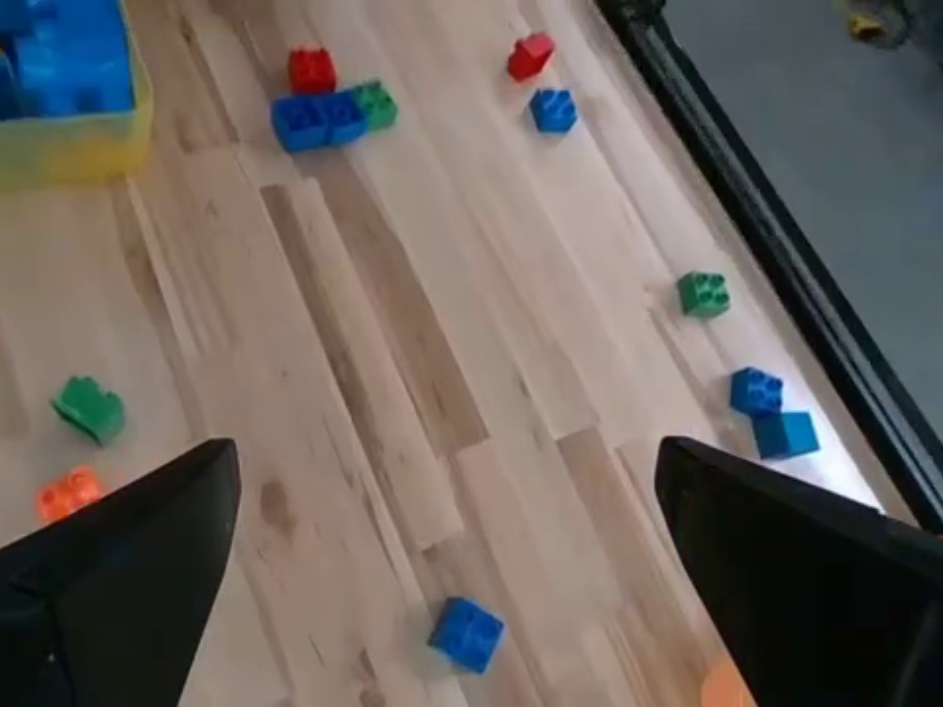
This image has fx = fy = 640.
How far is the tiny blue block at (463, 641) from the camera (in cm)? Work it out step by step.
True span ≈ 3.6 cm
Edges: (452, 664), (481, 606)
Span in the image = √((481 - 452)² + (664 - 606)²) = 65 px
Depth = focal length × true span / span in the image = 640 × 3.6 / 65 = 35.4 cm
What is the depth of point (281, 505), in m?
0.39
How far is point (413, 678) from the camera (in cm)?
36.8
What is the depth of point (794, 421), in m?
0.48
